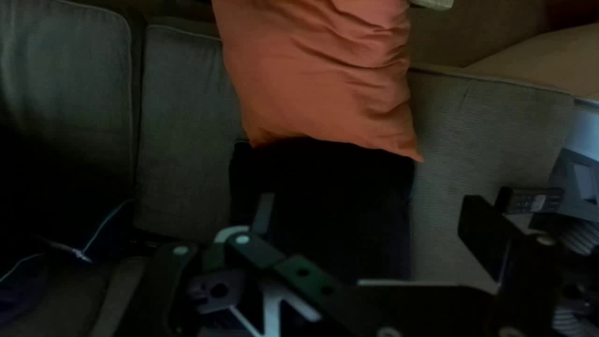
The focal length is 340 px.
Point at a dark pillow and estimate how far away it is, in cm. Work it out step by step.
Location: (327, 211)
Edge pixels: (230, 206), (409, 214)
Apparent size = √((409 − 230)² + (214 − 206)²) = 179 px
Physical size ≈ 38.8 cm
Distance = focal length × physical size ÷ apparent size = 340 × 38.8 ÷ 179 = 73.7 cm
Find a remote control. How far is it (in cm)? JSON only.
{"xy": [528, 200], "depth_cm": 60.2}
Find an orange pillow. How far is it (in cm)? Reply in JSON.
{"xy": [323, 74], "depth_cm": 58.1}
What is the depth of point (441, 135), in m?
0.658
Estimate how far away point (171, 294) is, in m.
0.089
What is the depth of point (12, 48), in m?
0.722
